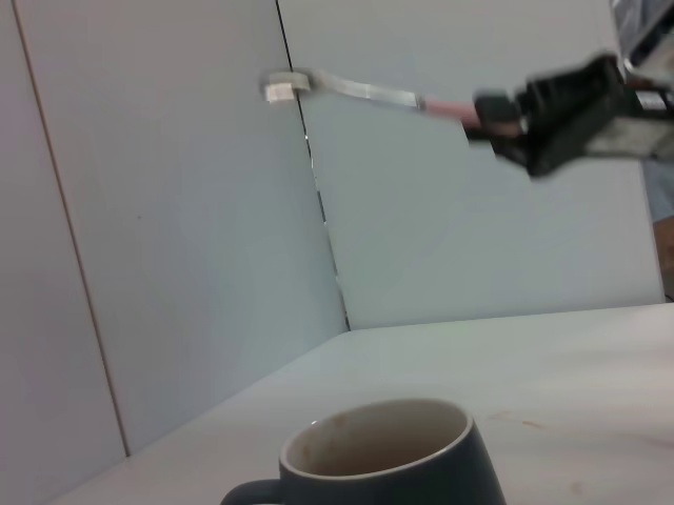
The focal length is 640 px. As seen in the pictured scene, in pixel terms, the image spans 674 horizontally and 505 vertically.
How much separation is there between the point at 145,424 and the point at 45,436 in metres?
0.103

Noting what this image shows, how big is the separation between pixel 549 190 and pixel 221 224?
1.220 ft

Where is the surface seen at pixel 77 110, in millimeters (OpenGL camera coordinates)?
(-228, 131, -584)

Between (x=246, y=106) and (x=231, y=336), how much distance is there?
28.2cm

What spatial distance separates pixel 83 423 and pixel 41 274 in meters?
0.133

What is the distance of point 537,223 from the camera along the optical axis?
743 millimetres

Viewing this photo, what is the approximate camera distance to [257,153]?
79.6 cm

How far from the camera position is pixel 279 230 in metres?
0.816

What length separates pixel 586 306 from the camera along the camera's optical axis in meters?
0.734

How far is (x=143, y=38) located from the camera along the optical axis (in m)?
0.661

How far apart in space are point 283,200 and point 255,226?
7.2 centimetres

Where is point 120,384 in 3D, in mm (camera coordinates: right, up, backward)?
(-191, -118, -590)

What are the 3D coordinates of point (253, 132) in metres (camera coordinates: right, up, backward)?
(-0.095, 0.153, -0.792)

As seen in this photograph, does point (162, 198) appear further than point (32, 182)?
Yes

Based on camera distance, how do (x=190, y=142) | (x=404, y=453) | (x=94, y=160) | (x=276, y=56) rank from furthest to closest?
(x=276, y=56) → (x=190, y=142) → (x=94, y=160) → (x=404, y=453)

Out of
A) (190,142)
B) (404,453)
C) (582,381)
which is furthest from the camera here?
(190,142)

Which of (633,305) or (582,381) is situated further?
(633,305)

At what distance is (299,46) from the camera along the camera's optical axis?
0.865m

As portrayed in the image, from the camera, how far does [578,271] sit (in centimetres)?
73.0

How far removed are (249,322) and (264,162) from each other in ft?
0.671

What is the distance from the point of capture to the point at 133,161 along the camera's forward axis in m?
0.631

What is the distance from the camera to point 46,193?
54.9cm

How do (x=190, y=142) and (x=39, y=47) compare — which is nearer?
(x=39, y=47)
